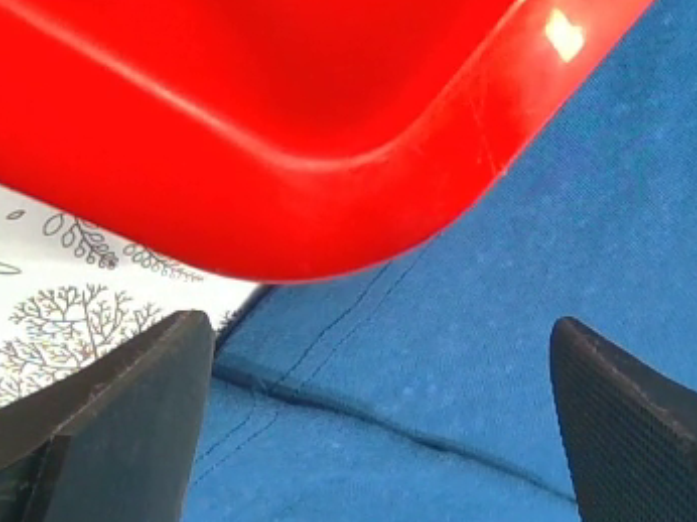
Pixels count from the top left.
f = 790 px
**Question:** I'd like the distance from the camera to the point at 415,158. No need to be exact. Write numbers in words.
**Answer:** Seven centimetres.

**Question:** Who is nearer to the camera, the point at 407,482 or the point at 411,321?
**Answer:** The point at 411,321.

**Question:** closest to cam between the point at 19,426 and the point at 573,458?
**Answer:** The point at 19,426.

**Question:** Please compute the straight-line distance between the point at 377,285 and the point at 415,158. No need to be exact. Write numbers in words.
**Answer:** Twelve centimetres.

